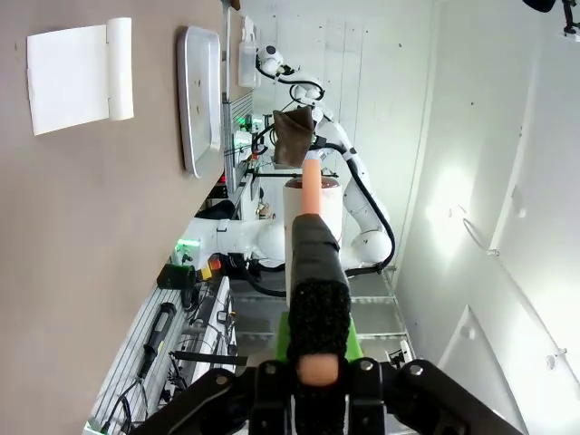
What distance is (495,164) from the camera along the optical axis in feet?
7.31

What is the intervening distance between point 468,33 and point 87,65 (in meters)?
3.31

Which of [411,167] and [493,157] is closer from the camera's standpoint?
[493,157]

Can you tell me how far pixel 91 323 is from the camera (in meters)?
0.36

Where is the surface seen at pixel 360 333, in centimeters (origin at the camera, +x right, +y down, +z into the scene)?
(77.9, 123.2, 345.0)

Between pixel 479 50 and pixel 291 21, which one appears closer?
pixel 479 50

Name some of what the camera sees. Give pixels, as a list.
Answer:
- lint roller [312,188]

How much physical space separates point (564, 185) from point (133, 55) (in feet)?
7.04

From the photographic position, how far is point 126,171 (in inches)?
18.14

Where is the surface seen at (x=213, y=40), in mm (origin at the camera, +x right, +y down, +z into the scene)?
(-214, -510, 808)

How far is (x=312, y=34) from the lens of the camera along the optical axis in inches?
130.29

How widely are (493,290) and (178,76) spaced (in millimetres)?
2519

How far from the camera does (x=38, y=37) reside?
211 mm

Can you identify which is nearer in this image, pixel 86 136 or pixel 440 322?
pixel 86 136

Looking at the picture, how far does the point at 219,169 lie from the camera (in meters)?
1.08

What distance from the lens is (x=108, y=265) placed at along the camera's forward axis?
0.42 metres

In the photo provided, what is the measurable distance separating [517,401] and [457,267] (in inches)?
56.12

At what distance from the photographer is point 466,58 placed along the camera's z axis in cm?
255.3
